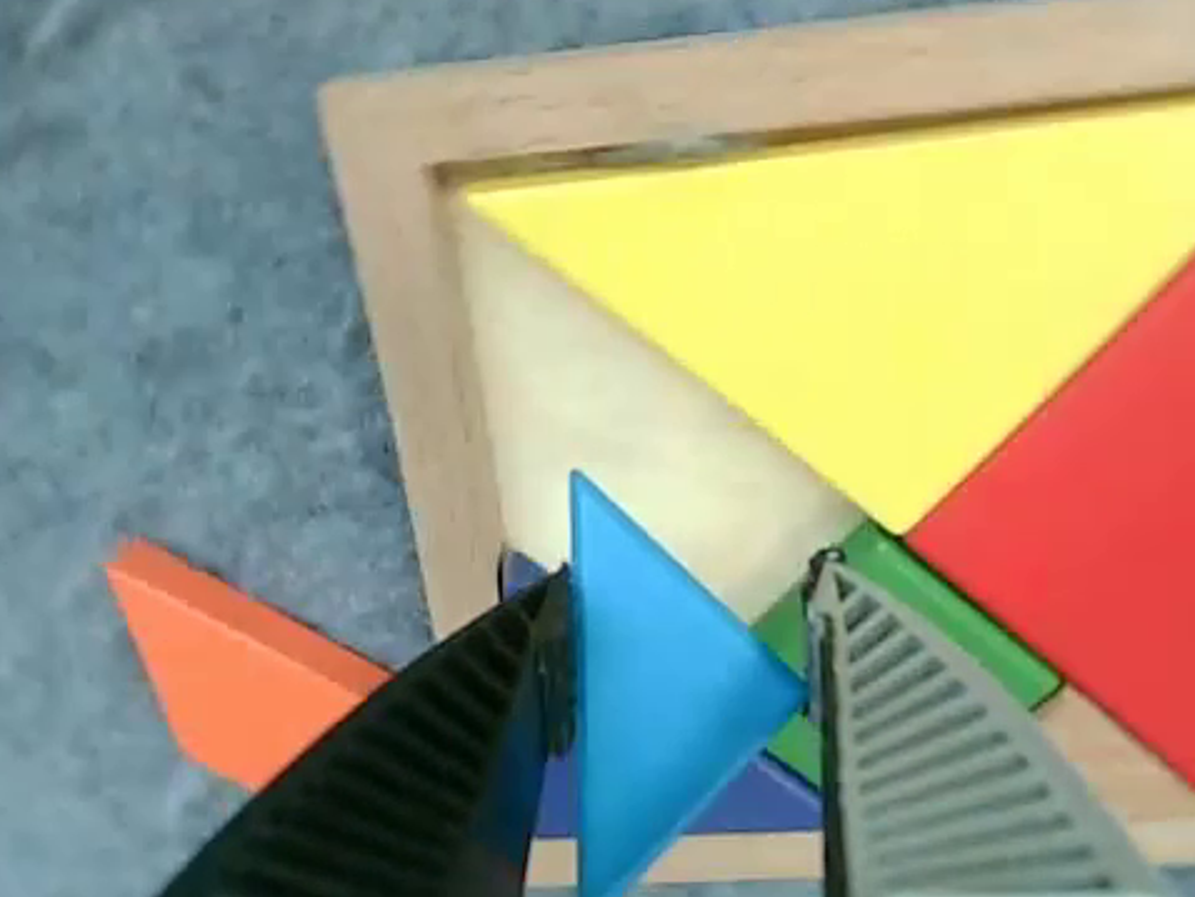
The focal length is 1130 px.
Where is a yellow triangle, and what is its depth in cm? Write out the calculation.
Location: (883, 293)
Opposite edges: (899, 132), (943, 492)
Size in the image = sqrt((943 - 899)^2 + (492 - 132)^2) = 363 px
Real size ≈ 4.5 cm
Depth = focal length * real size / size in the image = 1130 * 4.5 / 363 = 14.0 cm
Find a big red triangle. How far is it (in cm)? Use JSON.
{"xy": [1116, 530], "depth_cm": 14.4}
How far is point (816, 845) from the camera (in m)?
0.172
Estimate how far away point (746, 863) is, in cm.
17.3
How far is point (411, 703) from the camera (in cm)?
10.4
